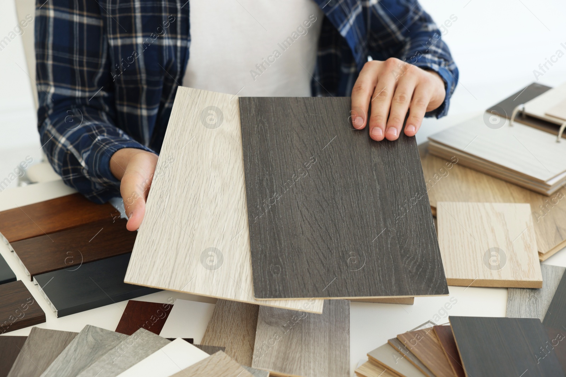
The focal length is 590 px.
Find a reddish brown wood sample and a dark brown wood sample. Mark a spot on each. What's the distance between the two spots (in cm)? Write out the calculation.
Reddish brown wood sample: at (75, 246), depth: about 86.6 cm
Dark brown wood sample: at (334, 206), depth: about 74.4 cm
Offset across the image: about 37.5 cm
Depth offset = 86.6 - 74.4 = 12.2 cm
Distance = sqrt(offset across the image^2 + depth offset^2) = sqrt(37.5^2 + 12.2^2) = 39.4 cm
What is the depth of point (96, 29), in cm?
102.2
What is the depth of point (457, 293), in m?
0.799
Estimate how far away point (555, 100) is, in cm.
115.0
